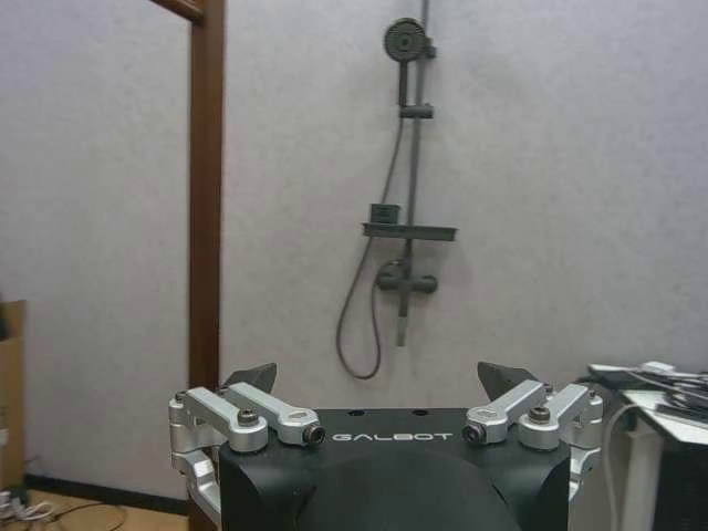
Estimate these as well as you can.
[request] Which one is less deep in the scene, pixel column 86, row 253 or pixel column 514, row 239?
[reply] pixel column 514, row 239
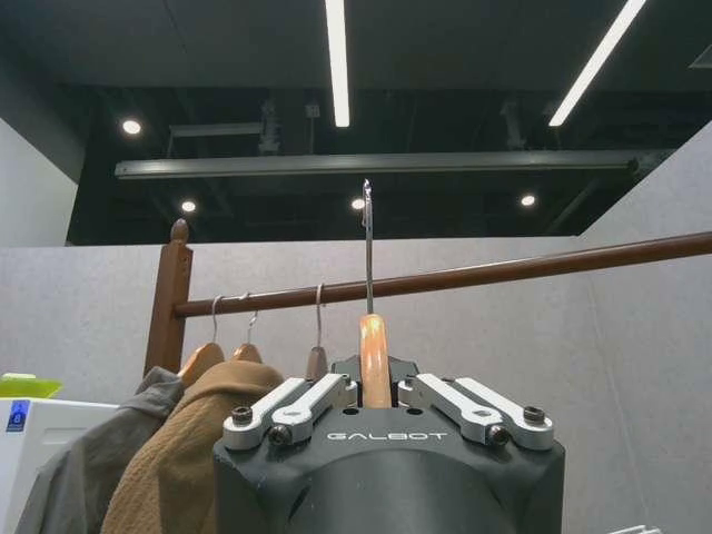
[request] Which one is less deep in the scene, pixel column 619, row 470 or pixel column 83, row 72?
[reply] pixel column 619, row 470
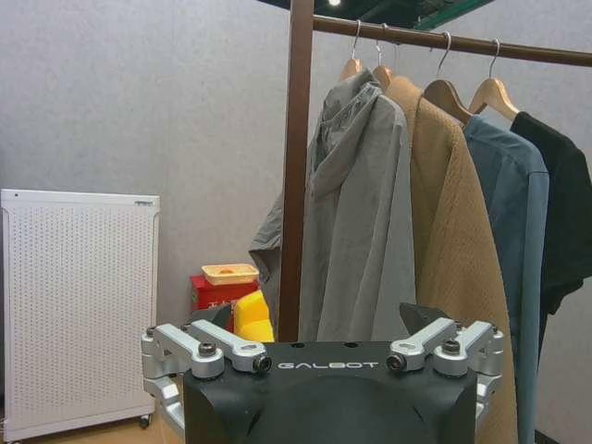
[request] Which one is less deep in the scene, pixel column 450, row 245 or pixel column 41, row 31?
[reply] pixel column 450, row 245
